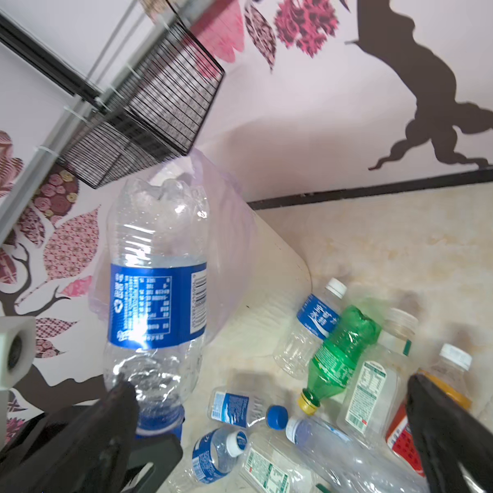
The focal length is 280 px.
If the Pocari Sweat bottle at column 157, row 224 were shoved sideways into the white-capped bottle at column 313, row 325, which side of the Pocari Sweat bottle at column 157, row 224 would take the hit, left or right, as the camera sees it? right
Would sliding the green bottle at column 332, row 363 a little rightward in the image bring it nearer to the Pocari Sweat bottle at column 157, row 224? no
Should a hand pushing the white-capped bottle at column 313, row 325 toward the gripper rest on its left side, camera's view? no
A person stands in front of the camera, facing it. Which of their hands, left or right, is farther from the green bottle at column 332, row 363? right
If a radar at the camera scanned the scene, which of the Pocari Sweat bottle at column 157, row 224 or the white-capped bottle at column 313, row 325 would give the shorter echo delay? the Pocari Sweat bottle
